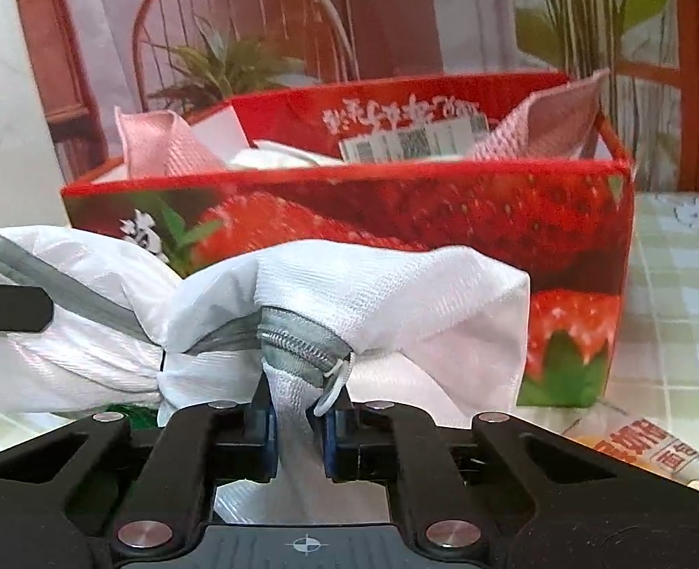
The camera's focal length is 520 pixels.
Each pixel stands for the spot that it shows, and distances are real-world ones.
Question: How far from the spot at pixel column 420, row 483 is the spot at pixel column 605, row 127? Answer in a sentence.
Answer: Taking depth into account, the spot at pixel column 605, row 127 and the spot at pixel column 420, row 483 are 23.2 centimeters apart.

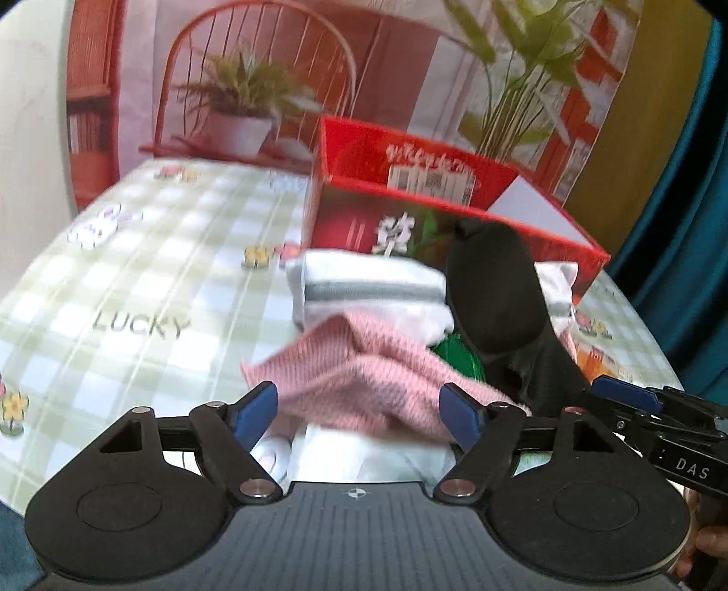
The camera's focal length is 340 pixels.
Question: How far from the spot at pixel column 560, row 250 is the spot at pixel column 214, row 121? Answer in a sentence.
Answer: Taking depth into account, the spot at pixel column 214, row 121 and the spot at pixel column 560, row 250 are 66.2 centimeters apart.

